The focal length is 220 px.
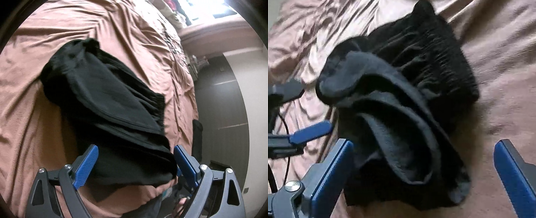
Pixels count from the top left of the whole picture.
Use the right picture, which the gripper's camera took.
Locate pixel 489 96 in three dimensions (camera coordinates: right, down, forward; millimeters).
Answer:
(79, -10, 195)

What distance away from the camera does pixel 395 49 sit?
237 millimetres

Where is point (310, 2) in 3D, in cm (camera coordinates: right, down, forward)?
(-41.7, -45.7, 86.6)

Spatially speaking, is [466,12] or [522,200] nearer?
[522,200]

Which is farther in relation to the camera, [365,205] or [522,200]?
[365,205]

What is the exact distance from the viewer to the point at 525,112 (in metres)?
0.165

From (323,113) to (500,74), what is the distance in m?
0.366

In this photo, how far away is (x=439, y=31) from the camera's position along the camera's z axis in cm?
21.7

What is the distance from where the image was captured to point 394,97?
199mm

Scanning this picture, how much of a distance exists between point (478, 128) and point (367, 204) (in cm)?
15.2

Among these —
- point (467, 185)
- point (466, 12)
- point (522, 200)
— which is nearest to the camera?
point (522, 200)

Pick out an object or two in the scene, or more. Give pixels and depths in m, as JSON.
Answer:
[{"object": "pants", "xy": [401, 115], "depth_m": 0.189}]

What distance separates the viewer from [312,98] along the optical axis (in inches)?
20.68

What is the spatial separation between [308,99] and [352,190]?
381mm

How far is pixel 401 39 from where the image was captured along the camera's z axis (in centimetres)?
23.4

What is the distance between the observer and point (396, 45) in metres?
0.236

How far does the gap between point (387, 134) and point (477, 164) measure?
0.267 feet

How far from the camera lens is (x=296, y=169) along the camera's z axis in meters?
0.443
